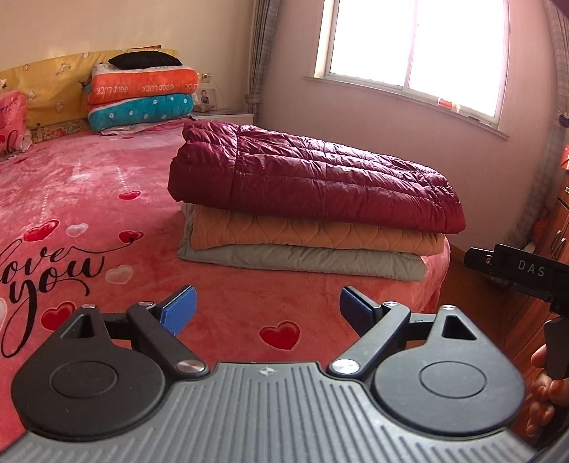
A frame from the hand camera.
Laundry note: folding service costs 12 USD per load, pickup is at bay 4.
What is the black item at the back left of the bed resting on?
An orange folded item

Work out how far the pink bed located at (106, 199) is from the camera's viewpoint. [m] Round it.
Roughly 0.5 m.

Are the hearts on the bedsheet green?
No, the hearts on the sheet are red and pale pink.

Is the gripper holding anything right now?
No, the jaws look empty and aren't clearly touching anything.

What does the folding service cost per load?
12 USD

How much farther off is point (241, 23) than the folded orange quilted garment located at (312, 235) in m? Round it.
by 1.4 m

